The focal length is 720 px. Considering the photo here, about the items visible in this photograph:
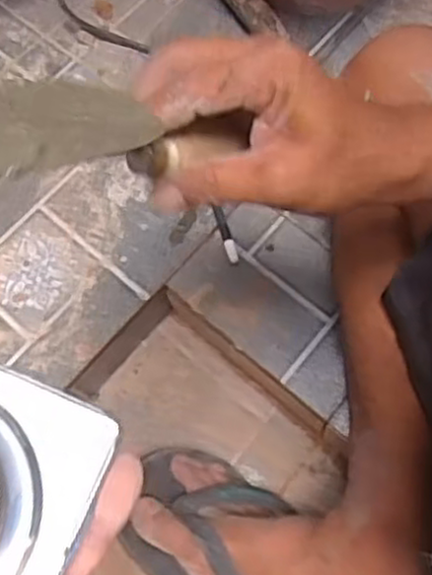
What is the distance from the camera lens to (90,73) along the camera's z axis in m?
0.771

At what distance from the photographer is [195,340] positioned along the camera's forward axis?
0.750m

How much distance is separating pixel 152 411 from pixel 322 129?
46.3 cm

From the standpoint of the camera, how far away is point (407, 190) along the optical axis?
36.1 cm

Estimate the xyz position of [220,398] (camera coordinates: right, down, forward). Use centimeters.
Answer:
(0.5, 10.7, 74.0)

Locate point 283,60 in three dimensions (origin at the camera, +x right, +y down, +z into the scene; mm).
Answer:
(32, -109, 334)

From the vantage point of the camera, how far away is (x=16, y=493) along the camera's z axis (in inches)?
9.37

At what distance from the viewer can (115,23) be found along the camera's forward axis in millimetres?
786

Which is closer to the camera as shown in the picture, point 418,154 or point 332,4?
point 418,154

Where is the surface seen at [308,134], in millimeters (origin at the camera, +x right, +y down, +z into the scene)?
(44, -73, 335)

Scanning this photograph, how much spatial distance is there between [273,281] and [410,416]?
7.39 inches

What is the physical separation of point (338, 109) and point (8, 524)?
0.226 meters

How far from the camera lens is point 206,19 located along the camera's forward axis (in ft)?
2.595

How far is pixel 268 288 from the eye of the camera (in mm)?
682

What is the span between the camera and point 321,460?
2.347 feet

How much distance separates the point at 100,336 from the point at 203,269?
0.370 feet

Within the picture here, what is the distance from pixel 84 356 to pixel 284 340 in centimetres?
18.3

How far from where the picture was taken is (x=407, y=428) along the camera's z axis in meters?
0.555

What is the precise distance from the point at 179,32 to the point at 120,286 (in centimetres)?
30.6
